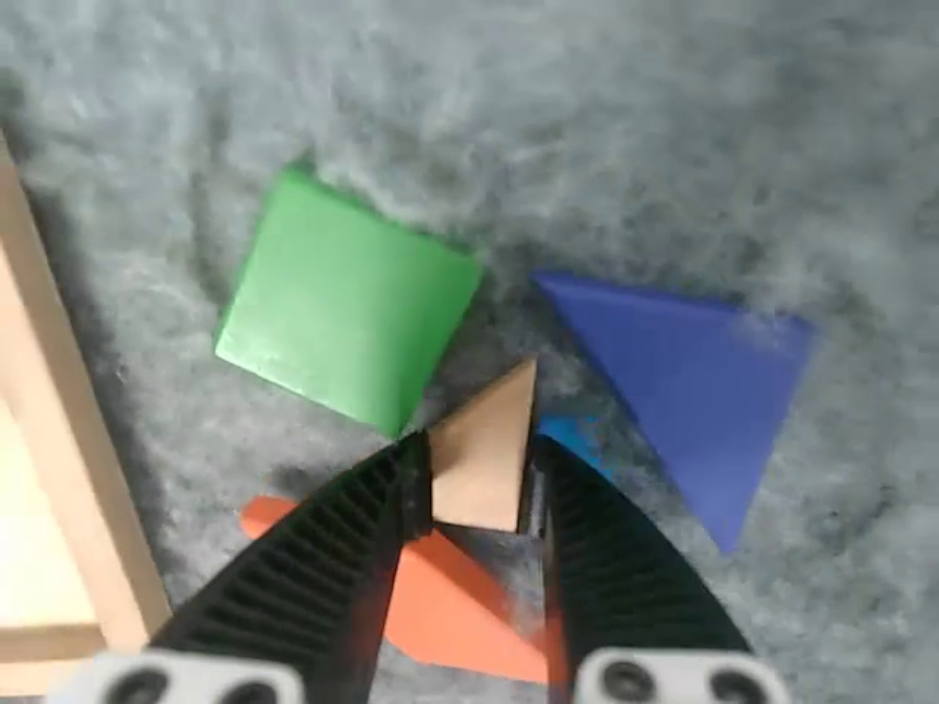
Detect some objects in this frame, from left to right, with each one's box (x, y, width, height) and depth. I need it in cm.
green square block: [216, 167, 265, 269], 11.0 cm
orange block: [242, 496, 305, 187], 13.1 cm
blue triangle block: [536, 273, 277, 278], 11.4 cm
blue triangle block: [536, 417, 76, 64], 12.6 cm

